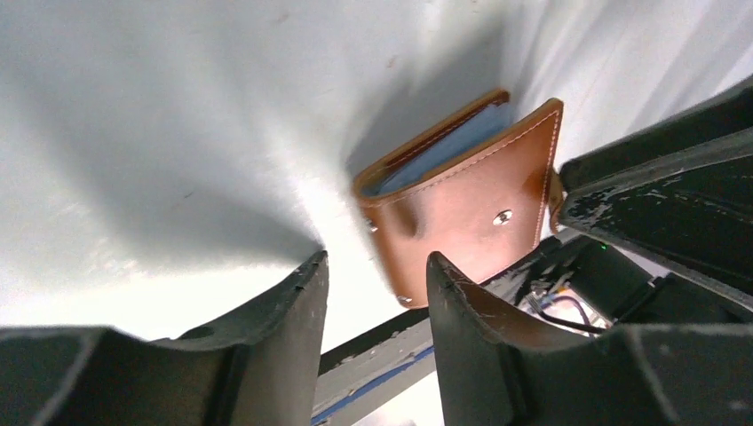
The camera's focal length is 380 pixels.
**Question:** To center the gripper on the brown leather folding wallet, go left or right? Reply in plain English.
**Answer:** Right for the brown leather folding wallet.

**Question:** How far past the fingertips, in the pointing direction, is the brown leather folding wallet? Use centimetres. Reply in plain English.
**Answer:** Roughly 1.5 cm ahead of the tips.

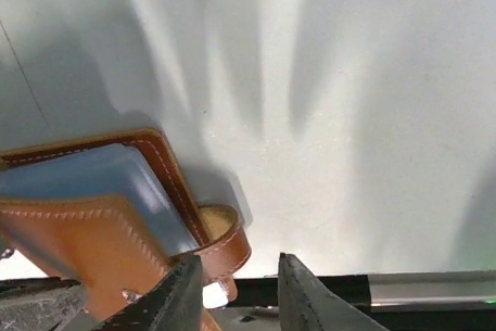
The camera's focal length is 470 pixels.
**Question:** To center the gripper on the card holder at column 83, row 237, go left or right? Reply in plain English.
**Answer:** Left for the card holder at column 83, row 237.

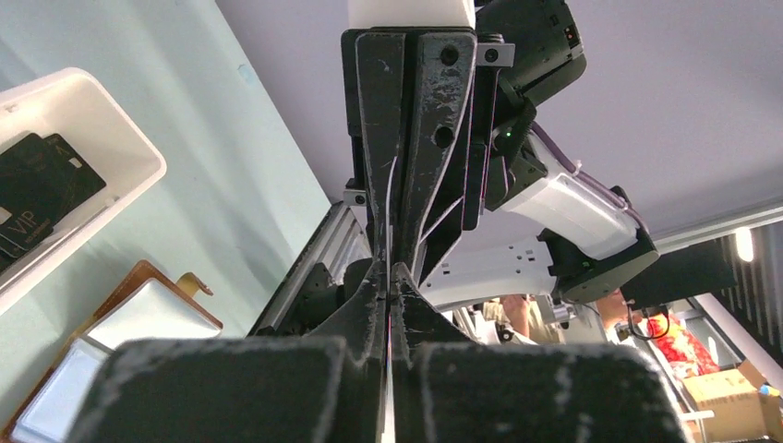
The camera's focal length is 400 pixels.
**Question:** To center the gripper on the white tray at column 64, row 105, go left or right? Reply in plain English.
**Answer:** Left for the white tray.

